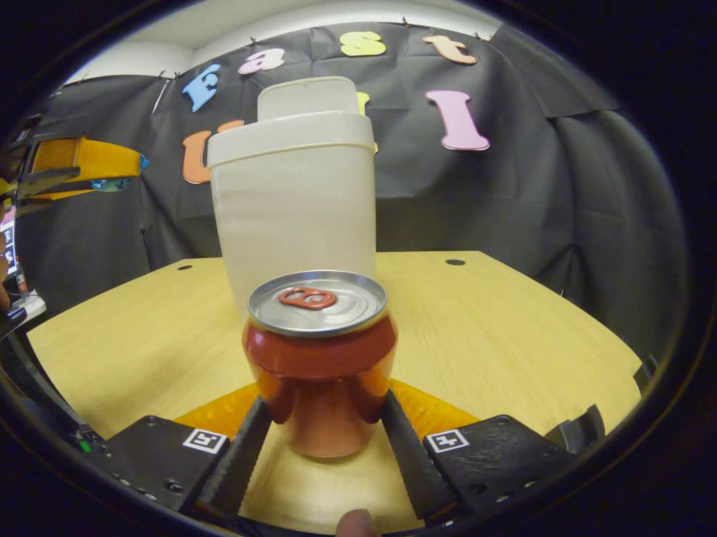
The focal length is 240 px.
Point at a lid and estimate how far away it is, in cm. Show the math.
Location: (317, 303)
Edges: (247, 303), (385, 303)
Size in the image = 385 - 247 = 138 px
Real size ≈ 5.6 cm
Distance = focal length × real size / size in the image = 240 × 5.6 / 138 = 9.7 cm
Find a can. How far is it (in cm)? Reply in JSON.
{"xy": [320, 334], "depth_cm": 7.6}
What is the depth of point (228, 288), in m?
0.526
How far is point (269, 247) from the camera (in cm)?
27.0
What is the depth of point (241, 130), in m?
0.217
